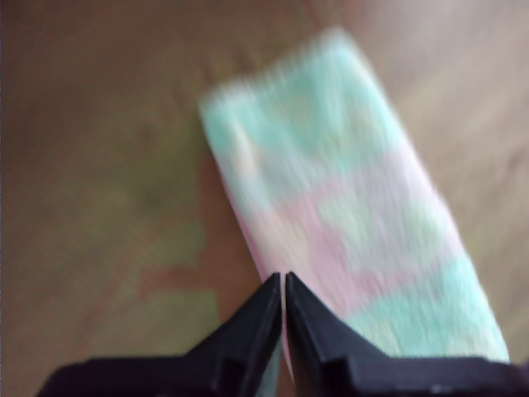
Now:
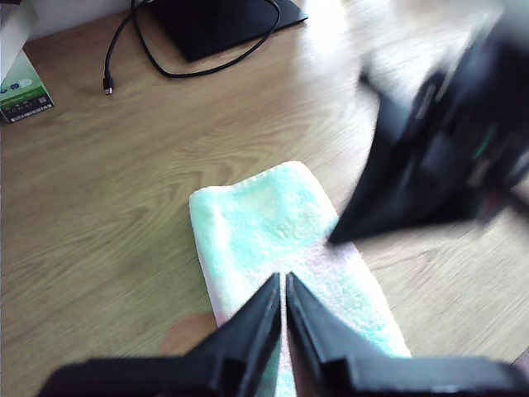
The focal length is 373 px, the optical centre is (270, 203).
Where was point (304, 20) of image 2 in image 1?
out of view
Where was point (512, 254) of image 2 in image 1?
out of view
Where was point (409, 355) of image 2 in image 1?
[483, 299]
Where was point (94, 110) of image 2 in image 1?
out of view
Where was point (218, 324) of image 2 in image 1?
[255, 272]
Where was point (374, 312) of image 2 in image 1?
[442, 249]
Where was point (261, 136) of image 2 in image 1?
[288, 11]
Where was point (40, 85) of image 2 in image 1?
out of view
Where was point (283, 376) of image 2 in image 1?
hidden
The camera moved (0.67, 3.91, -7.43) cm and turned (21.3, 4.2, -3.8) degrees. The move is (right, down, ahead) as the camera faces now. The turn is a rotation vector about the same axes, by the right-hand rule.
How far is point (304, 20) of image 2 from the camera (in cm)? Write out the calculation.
Same point in image 1: out of view, so can't triangulate
Estimated depth ≈ 51.8 cm
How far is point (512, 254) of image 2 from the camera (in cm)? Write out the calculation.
Same point in image 1: out of view, so can't triangulate
Estimated depth ≈ 32.8 cm
